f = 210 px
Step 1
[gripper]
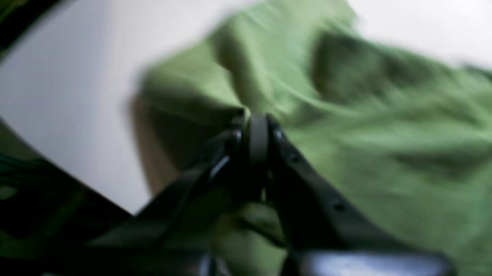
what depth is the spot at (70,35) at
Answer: 22.6 cm
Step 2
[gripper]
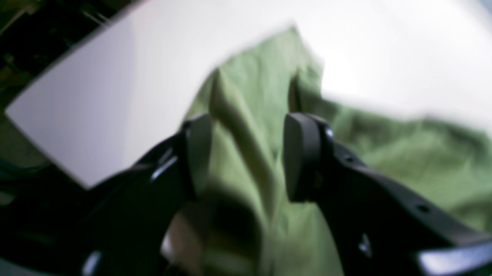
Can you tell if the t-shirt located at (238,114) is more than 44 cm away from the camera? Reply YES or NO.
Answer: NO
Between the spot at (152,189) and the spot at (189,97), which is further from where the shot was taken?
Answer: the spot at (189,97)
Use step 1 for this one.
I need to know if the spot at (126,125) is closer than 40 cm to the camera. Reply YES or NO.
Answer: YES
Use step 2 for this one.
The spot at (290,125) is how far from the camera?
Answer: 10.4 cm
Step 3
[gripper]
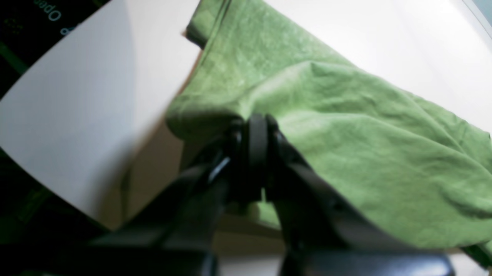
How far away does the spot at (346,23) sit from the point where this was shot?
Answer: 32.0 cm
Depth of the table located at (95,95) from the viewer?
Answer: 21.5 cm
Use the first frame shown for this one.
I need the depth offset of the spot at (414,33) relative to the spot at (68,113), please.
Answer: 7.5 cm
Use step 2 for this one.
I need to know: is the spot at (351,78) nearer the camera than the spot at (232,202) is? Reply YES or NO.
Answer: NO
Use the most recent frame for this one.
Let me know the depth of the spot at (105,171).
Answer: 20.1 cm
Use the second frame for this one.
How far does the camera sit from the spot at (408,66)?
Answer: 33.7 cm
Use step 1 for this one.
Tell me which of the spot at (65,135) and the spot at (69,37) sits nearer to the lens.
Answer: the spot at (65,135)
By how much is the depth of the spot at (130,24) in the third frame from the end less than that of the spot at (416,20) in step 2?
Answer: 15.1 cm
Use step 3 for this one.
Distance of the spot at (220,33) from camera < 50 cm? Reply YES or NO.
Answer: YES
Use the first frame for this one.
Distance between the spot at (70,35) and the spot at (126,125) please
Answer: 13.5 cm
